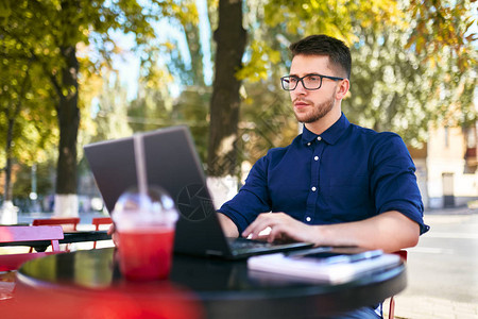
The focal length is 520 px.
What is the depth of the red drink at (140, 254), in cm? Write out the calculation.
Edges: (117, 252), (173, 252)
True size parallel to the image plane ≈ 12.4 cm
Size in pixels = 173 − 117 = 56 px
Depth = focal length × true size / size in pixels = 520 × 12.4 / 56 = 115.1 cm
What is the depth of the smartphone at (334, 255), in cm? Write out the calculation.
Edges: (285, 255), (381, 255)
True size parallel to the image plane ≈ 26.5 cm
Size in pixels = 381 − 285 = 96 px
Depth = focal length × true size / size in pixels = 520 × 26.5 / 96 = 143.5 cm
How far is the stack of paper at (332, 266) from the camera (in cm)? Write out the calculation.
Edges: (247, 264), (397, 264)
True size parallel to the image plane ≈ 36.7 cm
Size in pixels = 397 − 247 = 150 px
Depth = focal length × true size / size in pixels = 520 × 36.7 / 150 = 127.2 cm
